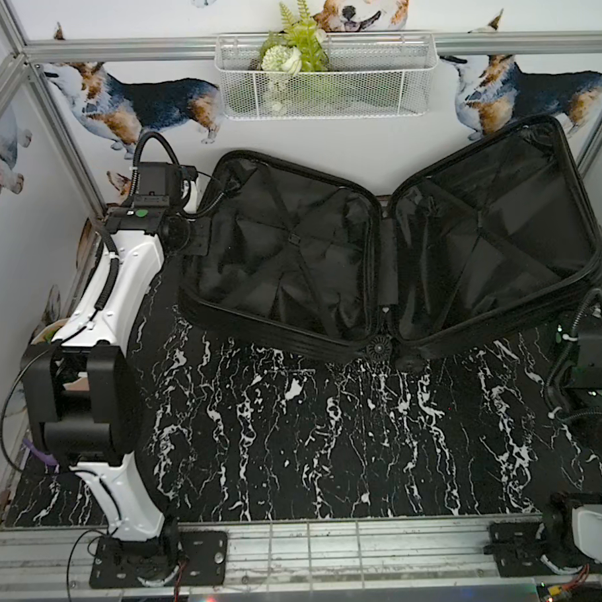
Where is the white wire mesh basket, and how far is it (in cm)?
(254, 85), 87.6 cm
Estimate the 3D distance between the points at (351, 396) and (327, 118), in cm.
52.5
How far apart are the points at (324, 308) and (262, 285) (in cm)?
14.4
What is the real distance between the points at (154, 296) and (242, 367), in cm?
26.7
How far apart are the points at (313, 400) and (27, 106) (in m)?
0.816
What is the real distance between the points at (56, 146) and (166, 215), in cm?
59.3
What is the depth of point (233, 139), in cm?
115.5
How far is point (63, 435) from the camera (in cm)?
48.8
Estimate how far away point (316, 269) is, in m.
1.069
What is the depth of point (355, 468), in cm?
84.1
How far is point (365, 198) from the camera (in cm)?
112.5
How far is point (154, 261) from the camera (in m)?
0.620
